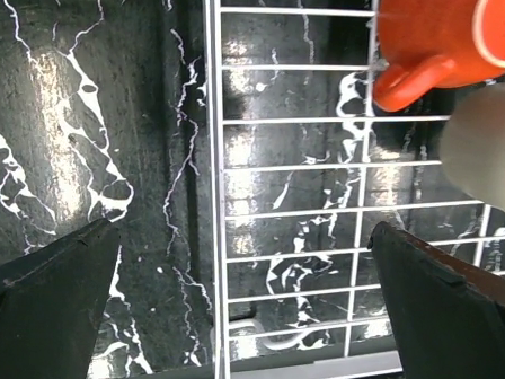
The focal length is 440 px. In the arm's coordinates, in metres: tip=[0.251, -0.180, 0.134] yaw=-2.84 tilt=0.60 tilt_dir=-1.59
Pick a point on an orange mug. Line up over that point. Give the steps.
Orange mug: at (468, 14)
Where the gripper would land: (206, 144)
Offset right in the image ≈ 0.092 m
Offset up in the image ≈ 0.072 m
Image right, in the arm's axes = (cos(yaw), sin(yaw)) = (cos(-2.84), sin(-2.84)) = (-0.955, -0.297)
Image up, in the arm's axes = (-sin(yaw), cos(yaw)) = (0.297, -0.955)
Move = offset right × image right + offset up × image up = 0.092 × (-0.955, -0.297) + 0.072 × (0.297, -0.955) = (-0.066, -0.096) m
Goal = tip + move = (0.251, -0.180) + (-0.066, -0.096) = (0.185, -0.276) m
Distance to move = √((-0.066)² + (-0.096)²) = 0.116 m
Lined up to begin with (within 0.02 m)? 0.116 ≥ 0.02, so no
